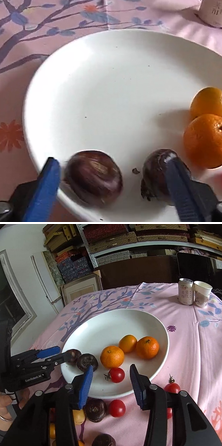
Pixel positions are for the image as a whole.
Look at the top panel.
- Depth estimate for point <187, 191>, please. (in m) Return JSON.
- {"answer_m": 0.086}
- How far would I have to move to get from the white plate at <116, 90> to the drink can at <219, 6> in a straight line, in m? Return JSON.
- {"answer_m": 0.307}
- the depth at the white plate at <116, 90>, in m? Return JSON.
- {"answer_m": 0.246}
